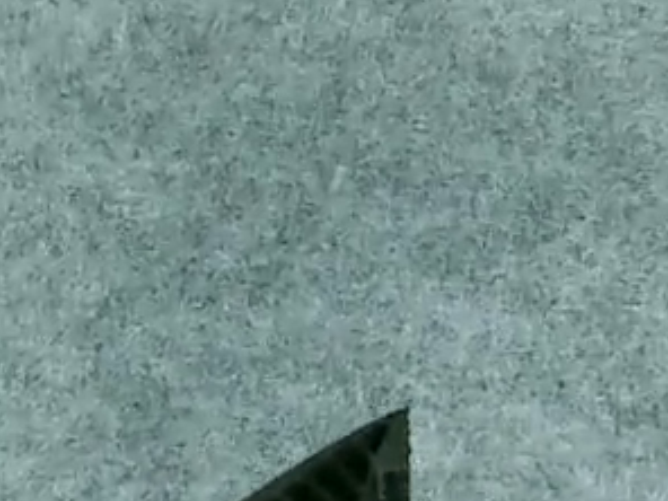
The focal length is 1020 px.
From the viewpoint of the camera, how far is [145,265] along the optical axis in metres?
0.23

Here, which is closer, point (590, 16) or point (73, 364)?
point (590, 16)

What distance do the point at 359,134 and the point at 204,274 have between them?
1.81 inches

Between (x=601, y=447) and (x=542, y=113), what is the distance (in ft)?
0.22

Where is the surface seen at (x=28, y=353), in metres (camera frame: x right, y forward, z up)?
(-0.068, 0.240, -0.023)

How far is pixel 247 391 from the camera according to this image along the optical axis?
22.0cm

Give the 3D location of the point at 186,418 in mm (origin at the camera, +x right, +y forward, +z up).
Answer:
(-32, 224, -36)

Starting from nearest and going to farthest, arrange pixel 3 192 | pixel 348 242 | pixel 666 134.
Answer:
pixel 666 134, pixel 348 242, pixel 3 192

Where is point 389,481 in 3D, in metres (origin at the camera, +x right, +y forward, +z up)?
(0.006, 0.119, -0.027)

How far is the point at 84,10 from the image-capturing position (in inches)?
9.76

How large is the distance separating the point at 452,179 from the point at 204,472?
0.268 feet

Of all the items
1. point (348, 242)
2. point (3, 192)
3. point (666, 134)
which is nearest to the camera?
point (666, 134)

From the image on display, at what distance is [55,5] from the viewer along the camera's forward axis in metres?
0.25

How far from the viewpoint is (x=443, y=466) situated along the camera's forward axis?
202mm

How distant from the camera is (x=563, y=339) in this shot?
0.646 feet

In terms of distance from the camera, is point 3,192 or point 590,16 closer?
point 590,16

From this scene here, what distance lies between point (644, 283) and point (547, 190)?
2.7 centimetres

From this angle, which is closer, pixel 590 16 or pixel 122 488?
pixel 590 16

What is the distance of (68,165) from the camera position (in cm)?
24.4

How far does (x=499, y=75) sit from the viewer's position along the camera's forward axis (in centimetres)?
20.9

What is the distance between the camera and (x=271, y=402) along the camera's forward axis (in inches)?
8.56

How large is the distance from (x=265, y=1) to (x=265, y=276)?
0.201 feet

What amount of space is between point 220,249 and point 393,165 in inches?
1.69
